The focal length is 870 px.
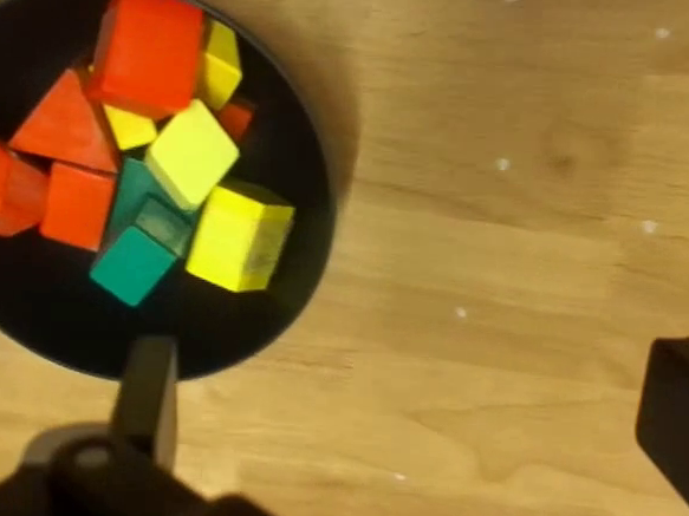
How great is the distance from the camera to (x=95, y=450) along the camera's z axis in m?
0.11

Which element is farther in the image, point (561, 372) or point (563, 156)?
point (561, 372)

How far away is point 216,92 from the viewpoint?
13.85 inches

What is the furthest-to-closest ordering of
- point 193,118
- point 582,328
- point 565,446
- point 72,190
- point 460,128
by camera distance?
point 565,446 → point 582,328 → point 460,128 → point 72,190 → point 193,118

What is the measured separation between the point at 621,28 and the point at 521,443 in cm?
21.3

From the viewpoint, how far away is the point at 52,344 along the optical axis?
0.38m

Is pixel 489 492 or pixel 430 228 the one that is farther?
pixel 489 492

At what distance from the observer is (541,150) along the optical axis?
39.4cm

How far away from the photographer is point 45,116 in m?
0.34

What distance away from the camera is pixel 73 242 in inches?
14.76

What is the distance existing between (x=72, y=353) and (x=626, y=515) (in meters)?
0.31

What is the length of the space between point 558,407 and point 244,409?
16.3 cm

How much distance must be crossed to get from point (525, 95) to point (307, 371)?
17.3cm

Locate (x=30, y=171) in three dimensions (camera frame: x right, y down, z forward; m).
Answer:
(-0.132, -0.036, 0.355)

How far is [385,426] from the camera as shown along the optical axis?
18.18 inches

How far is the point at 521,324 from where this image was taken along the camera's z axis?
0.43 m

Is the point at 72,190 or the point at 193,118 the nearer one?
the point at 193,118

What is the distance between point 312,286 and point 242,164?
78mm

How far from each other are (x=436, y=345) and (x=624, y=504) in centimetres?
14.3

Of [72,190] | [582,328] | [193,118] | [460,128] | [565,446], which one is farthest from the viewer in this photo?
[565,446]

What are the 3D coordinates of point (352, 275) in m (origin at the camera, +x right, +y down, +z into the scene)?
(0.003, 0.009, 0.424)

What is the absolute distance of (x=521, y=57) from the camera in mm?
377

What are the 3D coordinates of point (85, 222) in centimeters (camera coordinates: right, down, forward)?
(-11.3, -1.6, 37.1)
